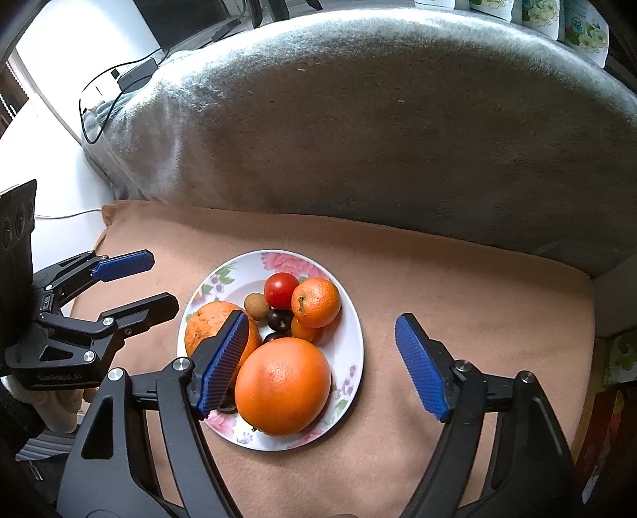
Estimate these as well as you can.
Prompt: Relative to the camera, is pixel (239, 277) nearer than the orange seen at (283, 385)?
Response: no

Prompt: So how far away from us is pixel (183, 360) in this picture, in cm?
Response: 7.0 centimetres

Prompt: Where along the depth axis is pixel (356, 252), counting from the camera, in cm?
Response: 22.2 centimetres

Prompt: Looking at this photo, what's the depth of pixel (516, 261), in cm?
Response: 17.2 centimetres

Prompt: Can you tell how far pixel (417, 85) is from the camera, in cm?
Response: 9.4 centimetres

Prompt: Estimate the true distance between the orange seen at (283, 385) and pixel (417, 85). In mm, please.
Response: 179 millimetres

